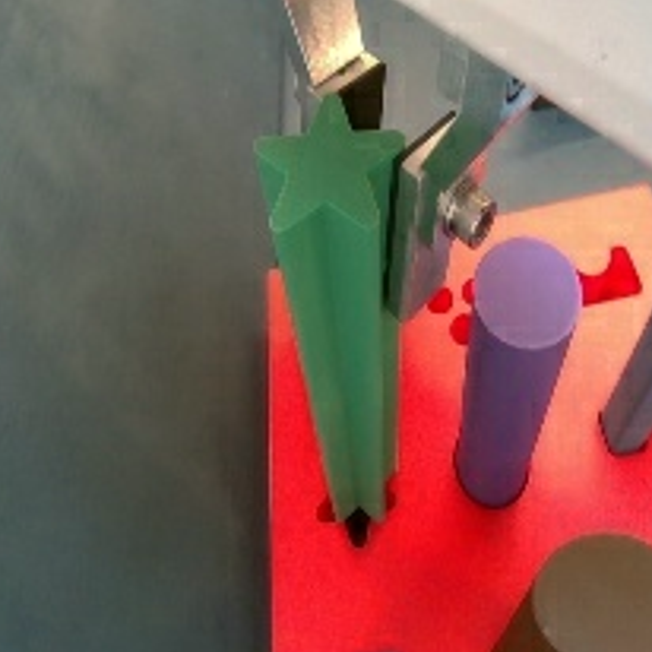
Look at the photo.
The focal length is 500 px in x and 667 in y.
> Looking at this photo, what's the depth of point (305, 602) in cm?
21.9
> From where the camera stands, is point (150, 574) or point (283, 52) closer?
point (150, 574)
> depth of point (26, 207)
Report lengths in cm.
25.6
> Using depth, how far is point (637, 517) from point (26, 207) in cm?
31.1
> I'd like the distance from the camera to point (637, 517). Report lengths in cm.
20.9
